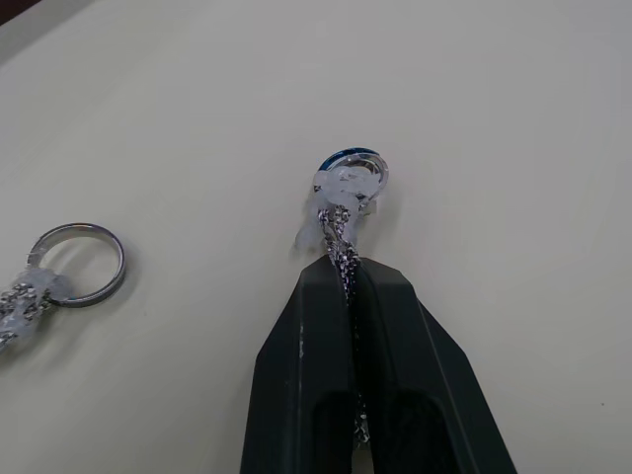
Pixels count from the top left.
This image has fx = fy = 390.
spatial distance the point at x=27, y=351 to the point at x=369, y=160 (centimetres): 10.0
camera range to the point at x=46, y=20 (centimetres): 15.8
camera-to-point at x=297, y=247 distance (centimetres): 10.4
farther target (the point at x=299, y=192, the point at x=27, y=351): point at x=299, y=192
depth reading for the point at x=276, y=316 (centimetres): 9.4
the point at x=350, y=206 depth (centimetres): 10.6
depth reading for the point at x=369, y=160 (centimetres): 11.3
